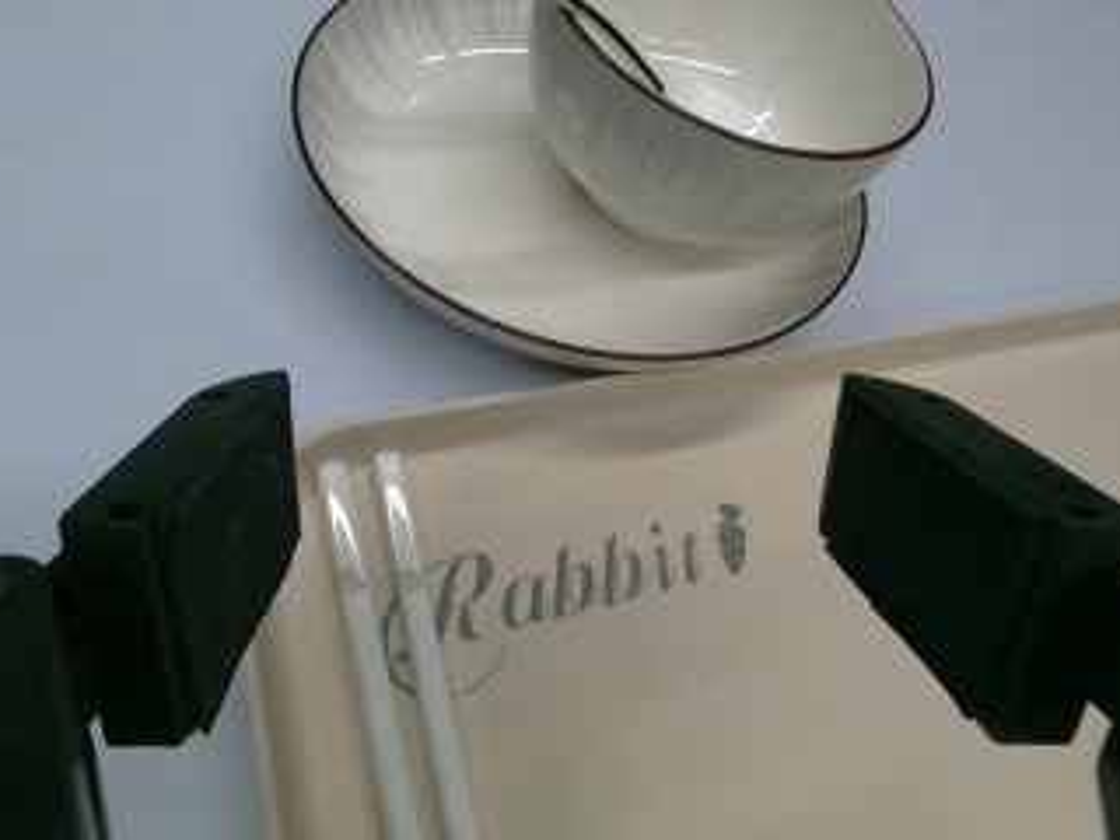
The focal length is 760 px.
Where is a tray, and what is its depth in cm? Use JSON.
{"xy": [698, 701], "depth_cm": 18.0}
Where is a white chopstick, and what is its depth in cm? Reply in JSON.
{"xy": [435, 701], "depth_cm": 16.6}
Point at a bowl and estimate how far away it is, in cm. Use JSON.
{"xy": [722, 159], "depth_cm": 18.2}
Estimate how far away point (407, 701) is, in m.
0.168
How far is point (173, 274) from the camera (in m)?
0.215
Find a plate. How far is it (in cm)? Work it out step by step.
Pixel: (467, 211)
Opposite edges: (305, 54), (782, 332)
Size in pixels = √((782 − 305)² + (332 − 54)²) = 552 px
Real size ≈ 16.3 cm
Depth = focal length × real size ÷ size in pixels = 760 × 16.3 ÷ 552 = 22.4 cm
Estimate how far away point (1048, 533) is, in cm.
7.1
